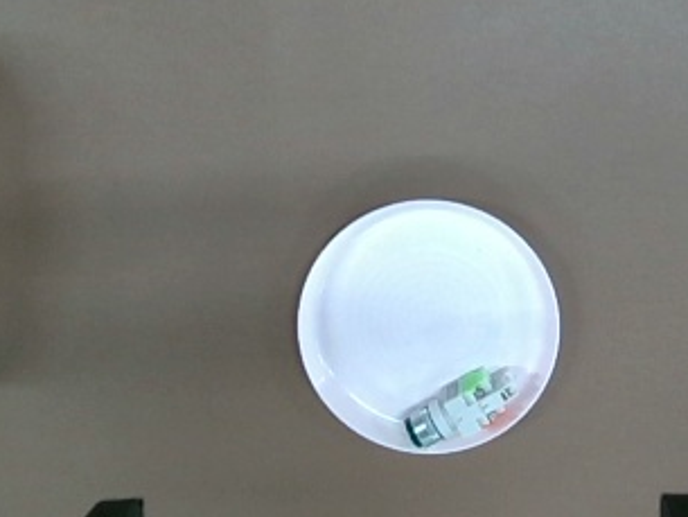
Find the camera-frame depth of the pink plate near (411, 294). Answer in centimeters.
62.9 cm.

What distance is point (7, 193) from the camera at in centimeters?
65.8 cm.

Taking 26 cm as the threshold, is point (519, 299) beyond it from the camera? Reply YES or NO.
YES.

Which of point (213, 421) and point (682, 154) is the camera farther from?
Point (213, 421).

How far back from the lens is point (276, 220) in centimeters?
63.4 cm.

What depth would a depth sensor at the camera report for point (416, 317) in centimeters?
63.2 cm.

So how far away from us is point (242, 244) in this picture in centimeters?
64.2 cm.

